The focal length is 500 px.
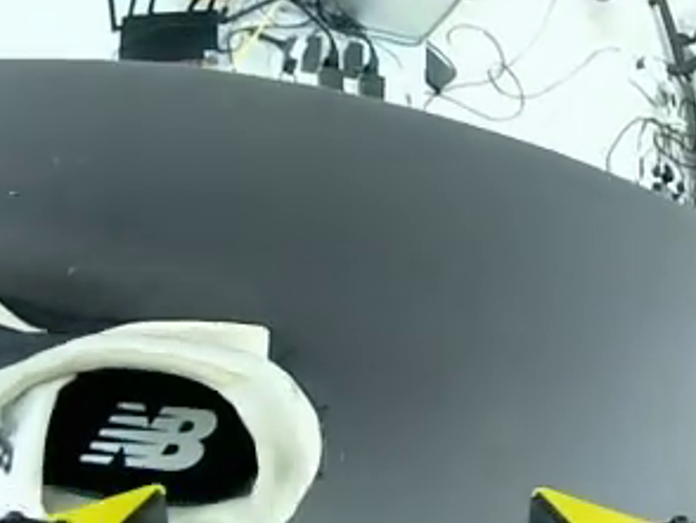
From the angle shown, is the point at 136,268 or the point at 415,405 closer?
the point at 136,268

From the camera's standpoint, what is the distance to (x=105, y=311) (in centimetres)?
23.1

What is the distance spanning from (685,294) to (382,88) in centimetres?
75.0

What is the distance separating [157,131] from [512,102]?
1.189 meters

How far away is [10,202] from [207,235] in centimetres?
11.3

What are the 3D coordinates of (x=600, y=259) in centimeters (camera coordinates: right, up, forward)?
(17.8, 0.6, 32.2)

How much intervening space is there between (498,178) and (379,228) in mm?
89

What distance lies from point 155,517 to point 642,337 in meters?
0.357

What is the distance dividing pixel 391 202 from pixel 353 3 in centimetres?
81.2

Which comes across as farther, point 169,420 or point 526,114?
point 526,114

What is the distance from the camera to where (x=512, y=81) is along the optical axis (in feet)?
4.120

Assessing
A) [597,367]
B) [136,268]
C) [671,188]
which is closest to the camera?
[136,268]

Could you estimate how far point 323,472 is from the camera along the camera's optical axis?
0.252 m

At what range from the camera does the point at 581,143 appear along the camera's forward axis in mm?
1301

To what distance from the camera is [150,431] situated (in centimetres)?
19.8

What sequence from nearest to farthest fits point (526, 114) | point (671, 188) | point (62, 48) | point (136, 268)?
point (136, 268)
point (62, 48)
point (526, 114)
point (671, 188)

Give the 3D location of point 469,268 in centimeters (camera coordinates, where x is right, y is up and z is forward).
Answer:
(7.2, -0.3, 29.0)

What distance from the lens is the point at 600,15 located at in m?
1.417

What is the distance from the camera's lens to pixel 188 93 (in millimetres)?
255

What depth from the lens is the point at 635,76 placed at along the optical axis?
140.4cm

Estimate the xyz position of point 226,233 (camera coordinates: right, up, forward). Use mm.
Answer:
(-63, 15, 253)

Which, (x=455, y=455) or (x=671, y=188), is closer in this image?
(x=455, y=455)

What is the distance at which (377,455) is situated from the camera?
10.29 inches
